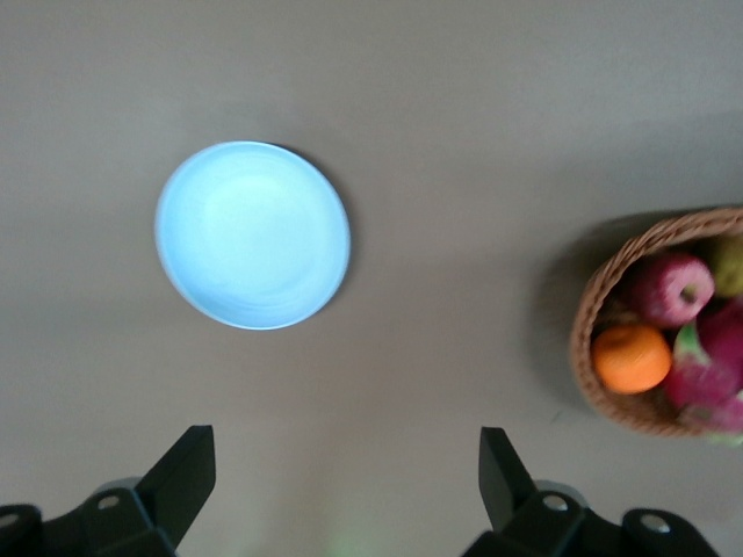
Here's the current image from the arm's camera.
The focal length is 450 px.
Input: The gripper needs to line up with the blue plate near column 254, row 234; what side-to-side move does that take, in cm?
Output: left 12.0 cm
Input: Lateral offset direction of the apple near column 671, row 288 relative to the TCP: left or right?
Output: right
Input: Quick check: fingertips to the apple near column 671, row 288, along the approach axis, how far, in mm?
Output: 248 mm
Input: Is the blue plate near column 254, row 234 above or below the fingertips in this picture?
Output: above
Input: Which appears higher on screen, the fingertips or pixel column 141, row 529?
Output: the fingertips
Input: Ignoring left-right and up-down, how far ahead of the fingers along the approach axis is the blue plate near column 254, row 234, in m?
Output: 0.329 m
